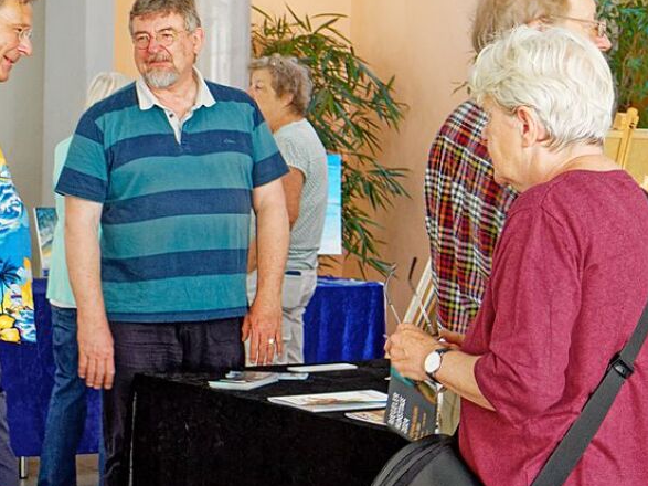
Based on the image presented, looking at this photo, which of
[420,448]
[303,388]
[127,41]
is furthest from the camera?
[127,41]

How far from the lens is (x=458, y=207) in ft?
8.89

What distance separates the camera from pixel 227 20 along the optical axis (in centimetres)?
719

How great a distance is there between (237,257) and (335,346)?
260cm

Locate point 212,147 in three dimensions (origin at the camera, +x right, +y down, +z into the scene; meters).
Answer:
(-0.28, -0.24, 4.02)

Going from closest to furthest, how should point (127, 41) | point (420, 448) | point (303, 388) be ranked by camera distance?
point (420, 448)
point (303, 388)
point (127, 41)

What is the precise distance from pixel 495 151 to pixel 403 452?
0.46m

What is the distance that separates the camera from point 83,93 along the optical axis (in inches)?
342

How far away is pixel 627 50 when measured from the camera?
8.09 metres

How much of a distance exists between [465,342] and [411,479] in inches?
8.1

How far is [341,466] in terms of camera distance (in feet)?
10.5

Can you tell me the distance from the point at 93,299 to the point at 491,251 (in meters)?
1.50

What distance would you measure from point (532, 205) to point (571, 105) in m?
0.17

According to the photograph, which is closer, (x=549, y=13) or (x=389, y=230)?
(x=549, y=13)

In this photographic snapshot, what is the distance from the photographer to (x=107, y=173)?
394 cm

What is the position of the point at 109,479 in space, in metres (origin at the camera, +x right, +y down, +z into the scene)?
(-0.53, 0.59, 3.94)

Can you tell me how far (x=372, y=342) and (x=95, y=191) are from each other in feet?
9.78

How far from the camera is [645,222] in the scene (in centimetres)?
205

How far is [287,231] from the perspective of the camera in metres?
4.24

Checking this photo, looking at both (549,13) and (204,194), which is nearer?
(549,13)

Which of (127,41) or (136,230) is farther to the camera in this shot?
(127,41)

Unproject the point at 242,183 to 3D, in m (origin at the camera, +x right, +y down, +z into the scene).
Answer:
(-0.21, -0.15, 4.07)

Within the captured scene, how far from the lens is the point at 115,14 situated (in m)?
8.72
